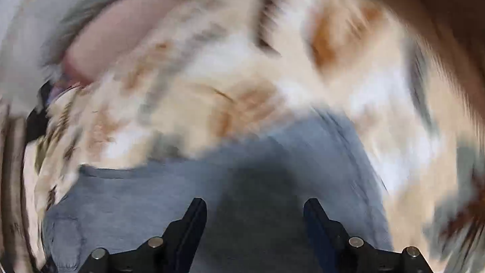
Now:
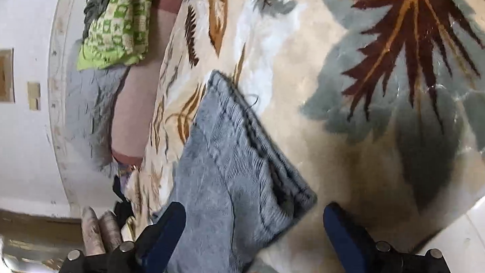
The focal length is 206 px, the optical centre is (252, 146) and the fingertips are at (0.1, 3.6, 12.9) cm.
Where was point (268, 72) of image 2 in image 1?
[403, 172]
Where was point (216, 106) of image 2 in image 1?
[340, 160]
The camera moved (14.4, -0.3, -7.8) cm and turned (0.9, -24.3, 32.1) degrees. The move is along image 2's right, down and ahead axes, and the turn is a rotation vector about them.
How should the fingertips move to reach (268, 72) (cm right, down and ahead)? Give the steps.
In image 1: (403, 172)
Lens distortion: too large to triangulate
Depth by eye: about 15.2 cm
Right of the camera: about 1.2 cm
Down from the camera: about -5.7 cm
Offset = (right, down, depth) - fingertips = (1.2, -5.7, 15.2) - (0.1, 3.6, 12.9) = (1.1, -9.3, 2.3) cm
Is that point where the fingertips would close? no
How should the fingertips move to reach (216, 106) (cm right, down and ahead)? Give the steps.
In image 1: (340, 160)
Lens distortion: small
With the camera's turn undone = (340, 160) rotated by (-0.9, 24.3, -32.1) degrees = (462, 73)
Parallax in x = 462 - 216 = 246 px
Pixels from centre = 462 - 252 = 210 px
Depth = (focal length * move right - pixels from centre * move ahead) / parallax = (206 * 14.4 - 210 * (-7.8)) / 246 = (2966.4 - (-1638)) / 246 = 4604.4 / 246 = 18.7 cm
Right of the camera = (x - centre x) * depth / focal length = (216 - 252) * 18.7 / 206 = -3.3 cm
Down from the camera = (y - centre y) * depth / focal length = (106 - 146) * 18.7 / 206 = -3.6 cm
Offset = (right, down, depth) - fingertips = (-3.3, -3.6, 18.7) - (0.1, 3.6, 12.9) = (-3.4, -7.2, 5.8) cm
Is that point where the fingertips would close? no
